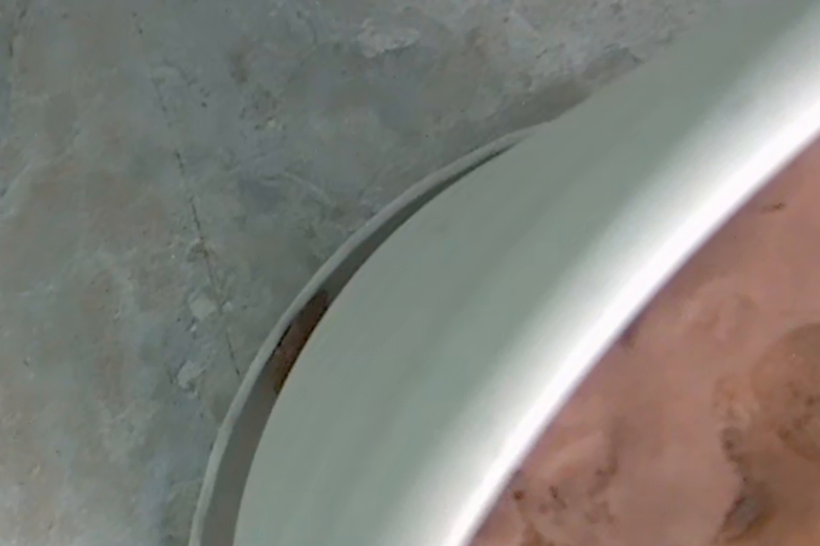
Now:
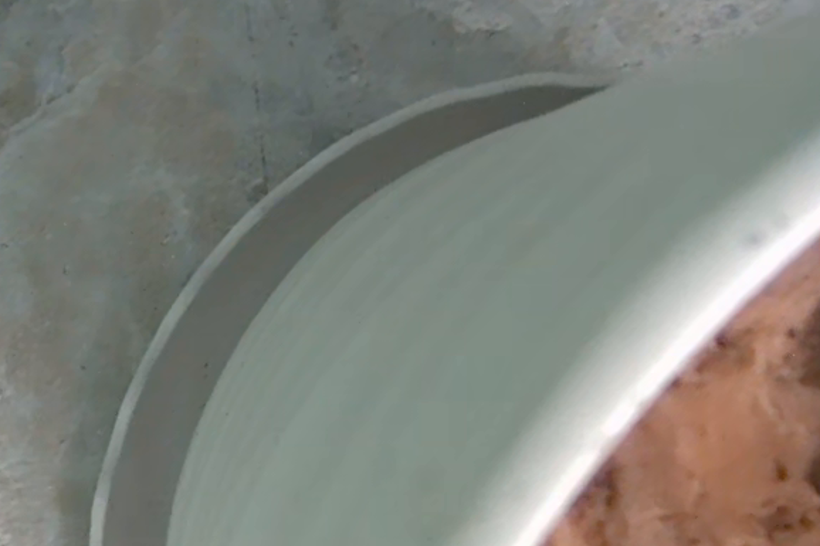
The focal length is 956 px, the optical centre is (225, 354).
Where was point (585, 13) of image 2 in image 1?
[493, 9]
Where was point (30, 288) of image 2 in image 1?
out of view
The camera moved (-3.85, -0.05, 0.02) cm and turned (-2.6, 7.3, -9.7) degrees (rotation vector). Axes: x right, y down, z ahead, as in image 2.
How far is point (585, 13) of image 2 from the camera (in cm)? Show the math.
Same point in image 1: (493, 9)
Lens distortion: small, but non-square pixels can throw off triangulation
Estimated depth ≈ 22.7 cm
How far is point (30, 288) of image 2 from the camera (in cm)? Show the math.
Same point in image 1: out of view, so can't triangulate
Estimated depth ≈ 22.4 cm
